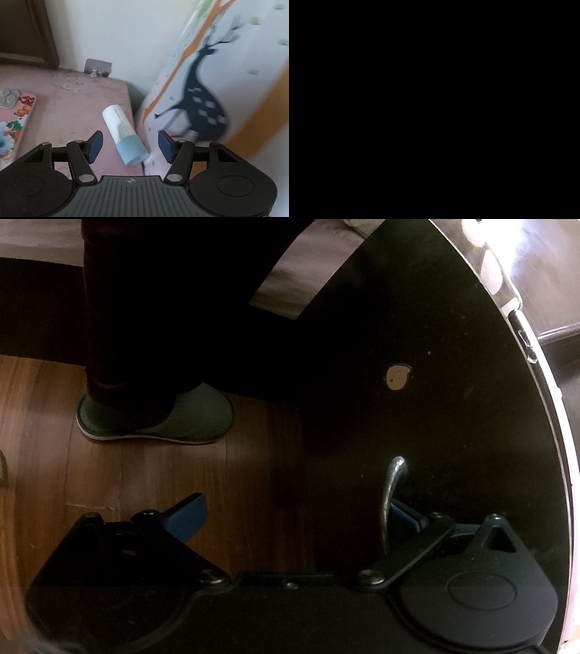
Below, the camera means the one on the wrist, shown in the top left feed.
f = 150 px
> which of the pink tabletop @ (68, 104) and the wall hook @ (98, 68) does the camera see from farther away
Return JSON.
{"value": "wall hook"}
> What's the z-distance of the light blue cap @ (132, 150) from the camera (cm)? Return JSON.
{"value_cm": 18.1}
